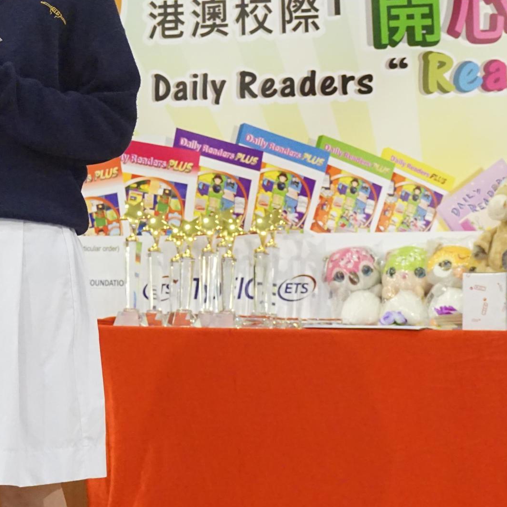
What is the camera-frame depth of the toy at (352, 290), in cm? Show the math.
Edge pixels: (353, 246), (353, 325)
Actual size across the line of sight ≈ 16.3 cm
Apparent size = 325 − 246 = 79 px
Focal length ≈ 2460 px
Distance = focal length × actual size ÷ apparent size = 2460 × 16.3 ÷ 79 = 507.6 cm
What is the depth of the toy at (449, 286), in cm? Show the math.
Edge pixels: (451, 244), (443, 328)
Actual size across the line of sight ≈ 17.3 cm
Apparent size = √((451 − 443)² + (328 − 244)²) = 84 px
Distance = focal length × actual size ÷ apparent size = 2460 × 17.3 ÷ 84 = 506.6 cm
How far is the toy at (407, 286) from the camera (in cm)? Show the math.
Edge pixels: (406, 246), (403, 325)
Actual size across the line of sight ≈ 16.4 cm
Apparent size = √((406 − 403)² + (325 − 246)²) = 79 px
Distance = focal length × actual size ÷ apparent size = 2460 × 16.4 ÷ 79 = 510.7 cm
